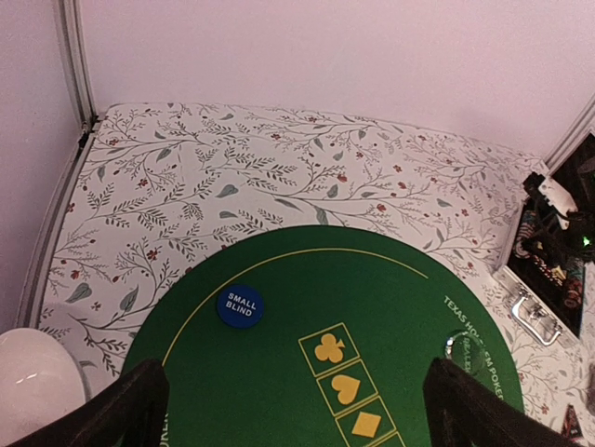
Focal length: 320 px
I need the 3D location of the blue disc in the camera's coordinate frame (x right, y down, z forward). What is it in centimeters?
[-5.7, 8.9, 31.7]

